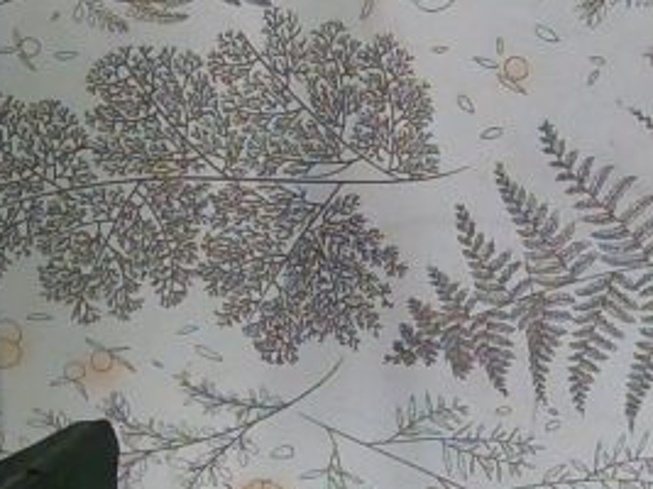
Question: Is distance camera to the spot at pixel column 262, row 47 smaller than 20 centimeters? Reply YES or NO.
Answer: NO

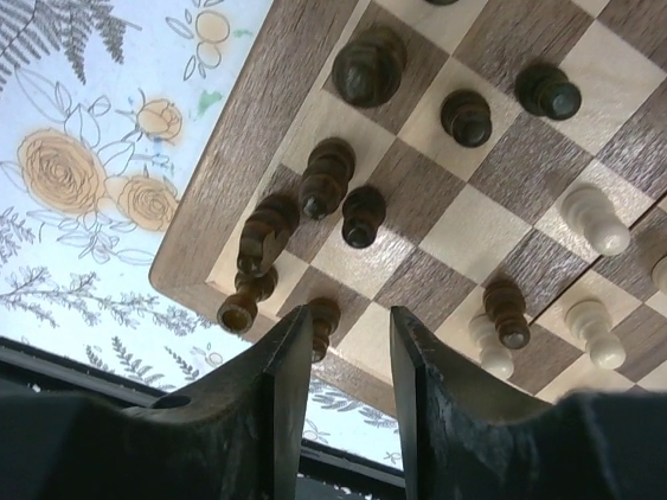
Question: Is distance camera to the spot at pixel column 462, row 143 smaller than 30 centimeters? Reply YES or NO.
Answer: YES

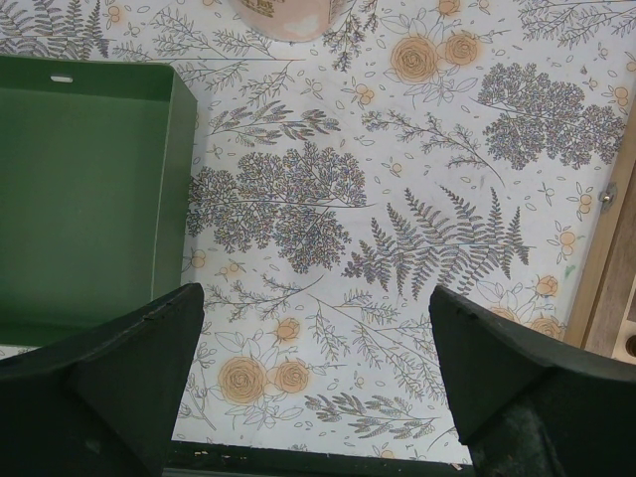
Question: Is distance camera to the board at column 608, row 258 smaller than 73 centimeters? Reply YES or NO.
Answer: YES

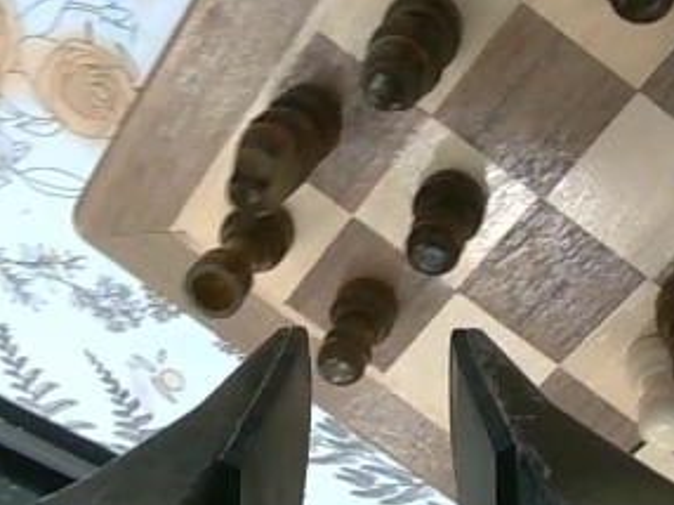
Question: Is distance camera to the spot at pixel column 564, row 388 smaller than 13 centimeters? Reply YES or NO.
Answer: NO

